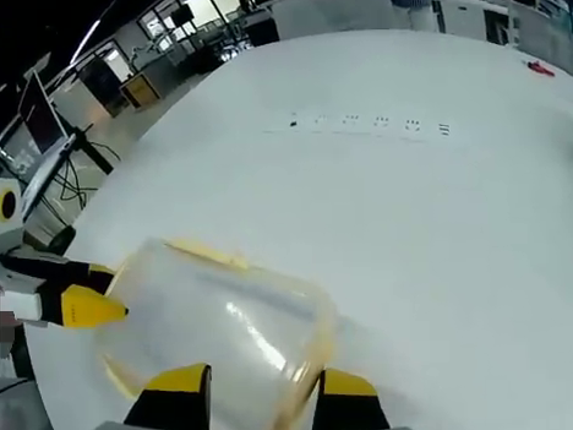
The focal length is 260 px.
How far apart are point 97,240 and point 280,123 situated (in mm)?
383

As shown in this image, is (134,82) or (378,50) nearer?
(378,50)

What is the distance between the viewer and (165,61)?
3.732 m

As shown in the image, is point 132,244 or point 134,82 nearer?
point 132,244

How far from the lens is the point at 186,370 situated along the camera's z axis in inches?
3.41

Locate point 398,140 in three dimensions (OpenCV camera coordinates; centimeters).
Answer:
(13.4, -9.1, 27.9)

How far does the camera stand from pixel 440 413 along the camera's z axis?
4.35 inches

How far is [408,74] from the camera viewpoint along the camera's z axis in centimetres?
38.1

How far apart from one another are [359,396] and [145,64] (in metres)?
5.418

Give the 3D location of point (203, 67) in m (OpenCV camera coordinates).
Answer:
(-1.395, -2.737, 3.991)

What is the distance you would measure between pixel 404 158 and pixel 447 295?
0.154m

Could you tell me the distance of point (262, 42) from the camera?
319.2cm

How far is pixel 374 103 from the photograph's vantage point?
34.3 cm

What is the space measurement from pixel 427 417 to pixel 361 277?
4.78 inches

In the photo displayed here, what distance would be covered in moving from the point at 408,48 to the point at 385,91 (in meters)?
0.269

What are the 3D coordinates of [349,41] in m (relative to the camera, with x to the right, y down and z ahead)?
(0.192, -0.494, 0.594)

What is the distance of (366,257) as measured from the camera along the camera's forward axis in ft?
0.670

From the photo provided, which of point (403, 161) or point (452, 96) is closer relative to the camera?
point (403, 161)

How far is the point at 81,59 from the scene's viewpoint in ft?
10.957

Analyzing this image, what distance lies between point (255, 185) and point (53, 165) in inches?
22.14

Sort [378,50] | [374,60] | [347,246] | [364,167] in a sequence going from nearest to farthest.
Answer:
[347,246], [364,167], [374,60], [378,50]

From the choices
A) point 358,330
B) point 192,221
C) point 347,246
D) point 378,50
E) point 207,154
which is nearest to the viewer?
point 358,330

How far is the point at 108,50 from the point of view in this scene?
3.593m
